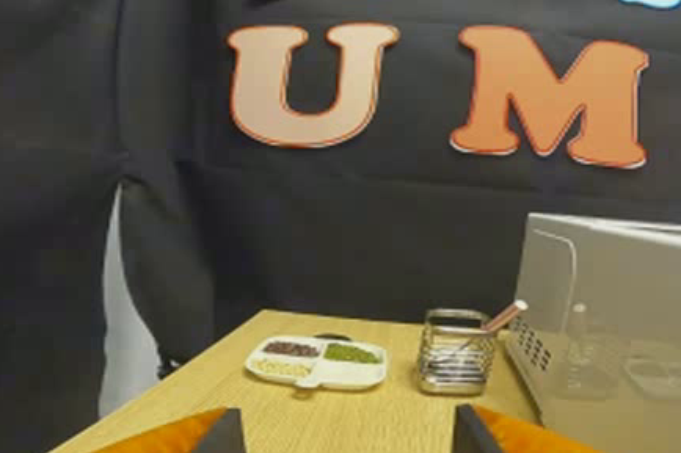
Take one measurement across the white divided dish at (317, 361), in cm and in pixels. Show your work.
Real span ~ 17.7 cm
Opposite edges: (247, 358), (388, 365)
Span in the image = sqrt((388 - 247)**2 + (365 - 358)**2) = 141 px
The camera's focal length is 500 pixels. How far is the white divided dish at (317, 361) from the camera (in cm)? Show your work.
Depth = focal length * real span / span in the image = 500 * 17.7 / 141 = 62.8 cm
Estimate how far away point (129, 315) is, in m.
1.040
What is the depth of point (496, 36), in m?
0.843
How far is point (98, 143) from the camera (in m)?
0.927
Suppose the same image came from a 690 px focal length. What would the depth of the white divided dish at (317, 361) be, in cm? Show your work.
Depth = focal length * real span / span in the image = 690 * 17.7 / 141 = 86.6 cm
